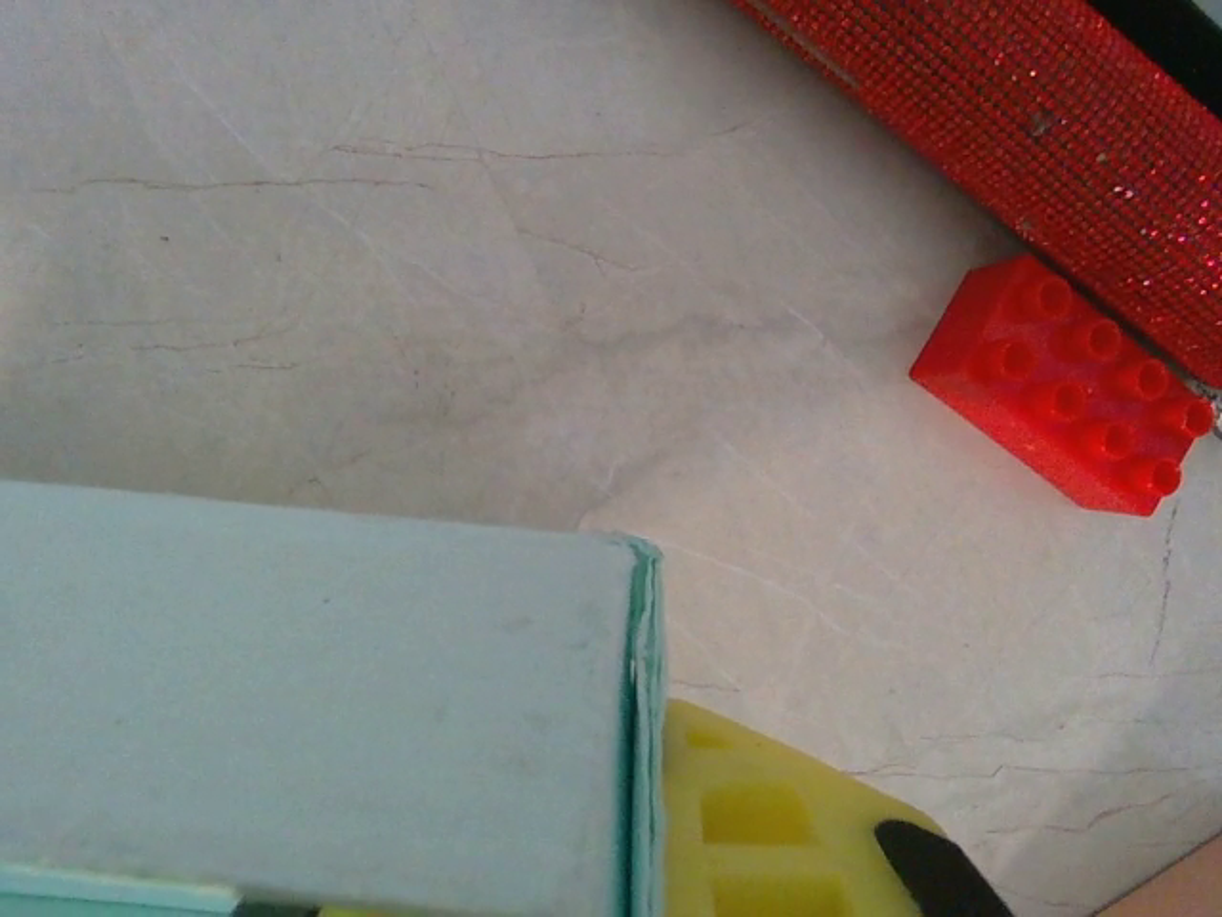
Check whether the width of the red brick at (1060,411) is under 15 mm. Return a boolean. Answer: False
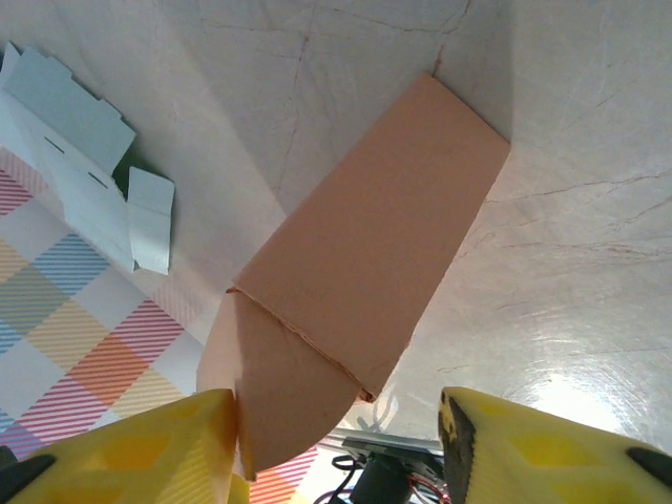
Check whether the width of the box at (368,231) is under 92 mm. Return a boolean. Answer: True
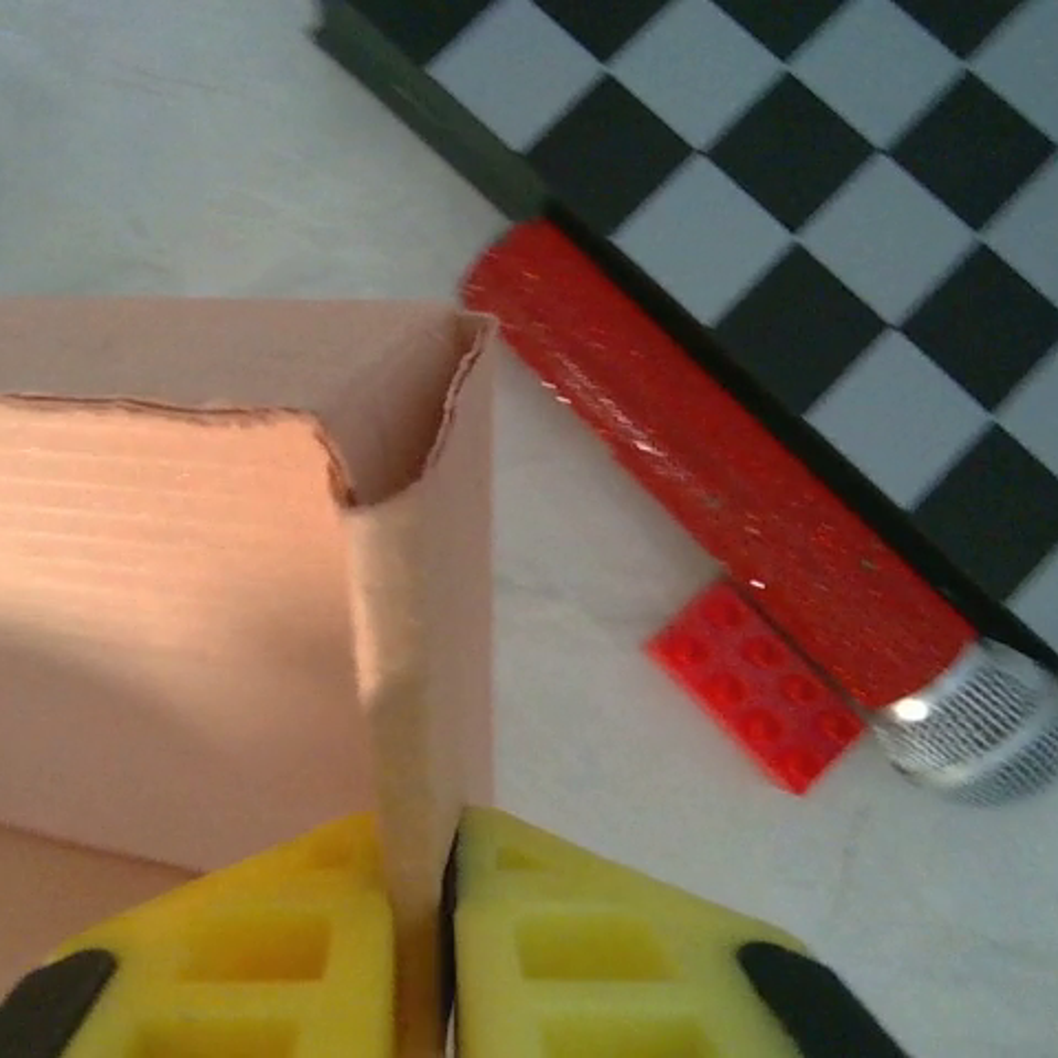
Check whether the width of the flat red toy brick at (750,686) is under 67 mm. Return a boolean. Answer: True
